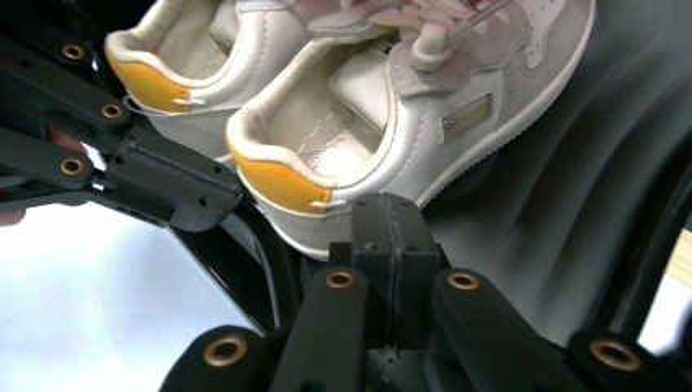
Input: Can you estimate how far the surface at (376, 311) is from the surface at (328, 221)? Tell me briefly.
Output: Approximately 52 millimeters.
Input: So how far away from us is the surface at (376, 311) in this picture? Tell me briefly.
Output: Roughly 78 millimeters from the viewpoint.
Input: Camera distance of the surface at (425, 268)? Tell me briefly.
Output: Maybe 75 millimeters.
